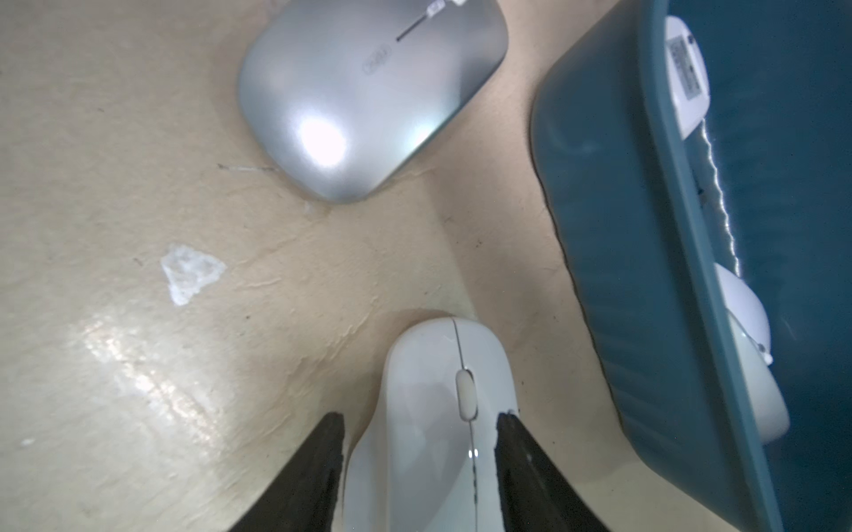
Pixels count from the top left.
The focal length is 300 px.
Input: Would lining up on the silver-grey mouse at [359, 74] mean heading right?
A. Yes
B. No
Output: B.
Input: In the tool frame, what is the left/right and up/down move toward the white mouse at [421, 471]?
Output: 0.0 in left, 0.3 in down
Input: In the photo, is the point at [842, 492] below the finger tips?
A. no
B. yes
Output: B.
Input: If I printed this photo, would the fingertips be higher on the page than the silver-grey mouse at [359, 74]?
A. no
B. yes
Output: A.
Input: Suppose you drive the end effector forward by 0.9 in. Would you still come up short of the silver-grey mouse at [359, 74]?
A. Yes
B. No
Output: A.
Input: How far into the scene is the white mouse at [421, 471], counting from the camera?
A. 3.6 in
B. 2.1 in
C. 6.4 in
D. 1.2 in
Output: A.
